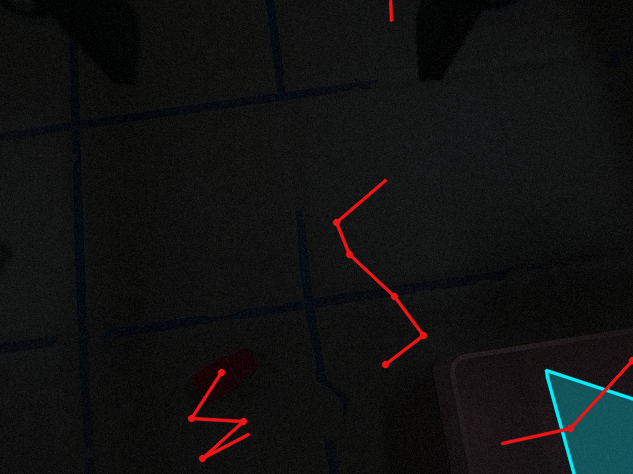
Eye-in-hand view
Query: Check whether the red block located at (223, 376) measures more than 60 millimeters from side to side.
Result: No
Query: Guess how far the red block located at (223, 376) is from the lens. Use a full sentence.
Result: The camera is separated from the red block located at (223, 376) by 436 millimeters.
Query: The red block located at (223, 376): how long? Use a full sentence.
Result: The estimate for the length of the red block located at (223, 376) is 60 millimeters.
